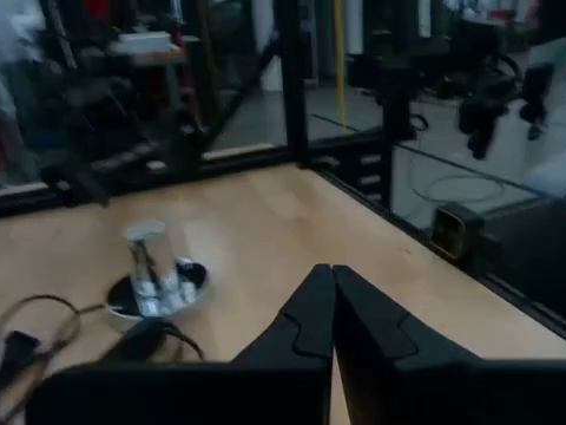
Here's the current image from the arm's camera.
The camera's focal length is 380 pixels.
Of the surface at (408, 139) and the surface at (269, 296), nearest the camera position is the surface at (269, 296).
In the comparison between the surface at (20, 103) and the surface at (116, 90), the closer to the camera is the surface at (116, 90).
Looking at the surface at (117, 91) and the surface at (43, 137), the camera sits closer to the surface at (117, 91).
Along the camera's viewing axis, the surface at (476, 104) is 52.4 cm out.
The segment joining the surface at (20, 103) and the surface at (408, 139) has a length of 328.7 cm.
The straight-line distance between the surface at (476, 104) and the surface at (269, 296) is 40.5 cm.
